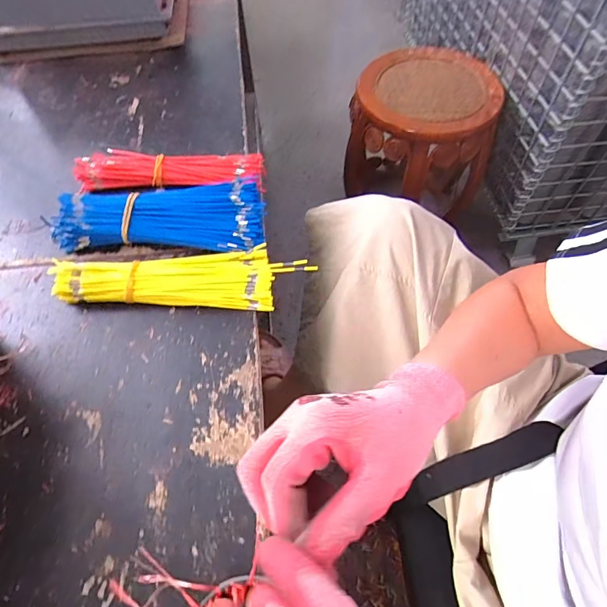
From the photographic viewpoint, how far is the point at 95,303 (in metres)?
0.470

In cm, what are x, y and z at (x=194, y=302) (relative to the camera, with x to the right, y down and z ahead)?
(-11.9, -0.1, 45.7)

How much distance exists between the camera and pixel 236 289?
457 millimetres

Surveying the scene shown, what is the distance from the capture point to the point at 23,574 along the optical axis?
0.349 m

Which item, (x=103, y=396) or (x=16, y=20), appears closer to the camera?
(x=103, y=396)

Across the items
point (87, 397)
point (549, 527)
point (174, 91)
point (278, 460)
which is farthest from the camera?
point (174, 91)

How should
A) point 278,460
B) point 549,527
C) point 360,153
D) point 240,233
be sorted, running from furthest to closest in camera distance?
point 360,153 → point 240,233 → point 549,527 → point 278,460

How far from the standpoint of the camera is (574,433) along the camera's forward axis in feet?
1.153

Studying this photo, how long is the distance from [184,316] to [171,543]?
216 mm

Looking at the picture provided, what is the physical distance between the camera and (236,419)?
399 millimetres

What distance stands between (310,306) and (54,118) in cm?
48.1

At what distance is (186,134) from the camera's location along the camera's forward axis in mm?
600

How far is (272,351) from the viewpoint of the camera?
80.8 cm

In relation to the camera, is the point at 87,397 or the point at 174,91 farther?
the point at 174,91

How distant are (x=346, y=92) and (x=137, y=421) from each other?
4.415 feet

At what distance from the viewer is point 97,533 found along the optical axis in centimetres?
36.1

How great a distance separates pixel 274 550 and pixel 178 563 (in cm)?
19.7

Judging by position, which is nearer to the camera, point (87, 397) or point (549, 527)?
point (549, 527)

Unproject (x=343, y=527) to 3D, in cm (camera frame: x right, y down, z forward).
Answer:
(2.0, 11.0, 20.7)

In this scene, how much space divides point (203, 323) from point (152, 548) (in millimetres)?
211

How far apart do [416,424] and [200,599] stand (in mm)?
222

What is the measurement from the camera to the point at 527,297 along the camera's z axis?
373 millimetres

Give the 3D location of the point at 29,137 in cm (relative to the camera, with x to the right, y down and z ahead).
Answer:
(-40.2, -24.4, 61.6)
